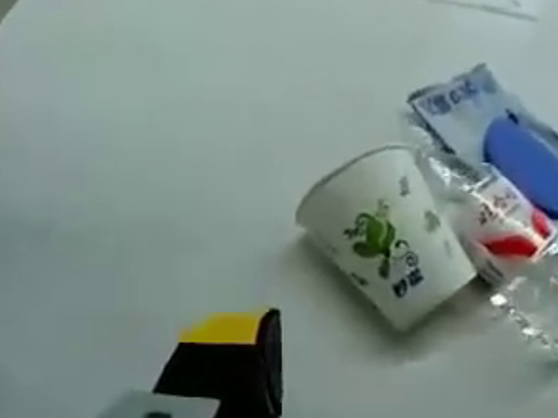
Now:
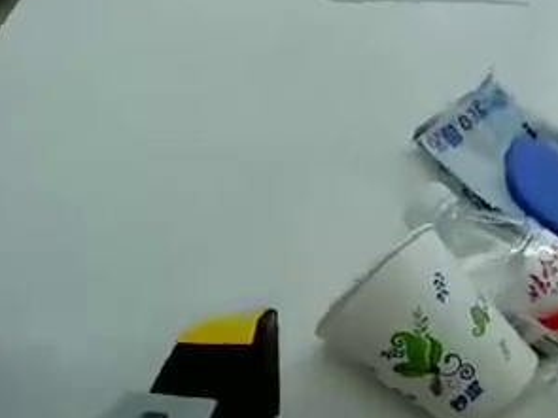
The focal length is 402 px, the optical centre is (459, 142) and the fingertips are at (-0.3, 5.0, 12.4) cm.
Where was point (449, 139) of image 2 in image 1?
[439, 106]
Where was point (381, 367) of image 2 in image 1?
[342, 248]
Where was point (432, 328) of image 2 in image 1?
[390, 215]
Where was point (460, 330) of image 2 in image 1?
[413, 223]
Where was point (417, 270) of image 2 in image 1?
[387, 169]
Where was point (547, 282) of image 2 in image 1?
[496, 212]
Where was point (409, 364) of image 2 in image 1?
[366, 243]
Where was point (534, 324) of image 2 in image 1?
[480, 248]
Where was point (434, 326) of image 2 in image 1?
[392, 214]
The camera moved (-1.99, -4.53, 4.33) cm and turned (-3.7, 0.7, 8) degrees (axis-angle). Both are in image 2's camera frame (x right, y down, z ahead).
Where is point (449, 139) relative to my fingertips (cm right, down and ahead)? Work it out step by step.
Match in image 1: (439, 106)
Lens distortion: small
With the camera's turn undone = (439, 106) rotated by (3.7, -0.7, -8) degrees = (427, 83)
Disparity in y = 83 - 139 = -56 px
Pixels from centre = 83 - 142 = -59 px
Depth = (focal length · move down - pixels from centre · move ahead) / disparity = (402 · (-4.53) - (-59) · 4.33) / (-56) = (-1821.06 - (-255.47)) / (-56) = -1565.59 / (-56) = 28.0 cm
Right of the camera = (x - centre x) · depth / focal length = (449 - 459) · 28.0 / 402 = -0.7 cm
Down from the camera = (y - centre y) · depth / focal length = (139 - 142) · 28.0 / 402 = -0.2 cm
Offset = (right, down, depth) - fingertips = (-0.7, -0.2, 28.0) - (-0.3, 5.0, 12.4) = (-0.4, -5.2, 15.6) cm
Is that point where the fingertips would close? no
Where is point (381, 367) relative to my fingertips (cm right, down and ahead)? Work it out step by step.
Match in image 1: (342, 248)
Lens distortion: too large to triangulate
Estimated depth ≈ 14.4 cm
Right of the camera ≈ -3.2 cm
Down from the camera ≈ 9.2 cm
Offset = (right, down, depth) - fingertips = (-3.2, 9.2, 14.4) - (-0.3, 5.0, 12.4) = (-2.9, 4.2, 2.0) cm
Is that point where the fingertips would close? no
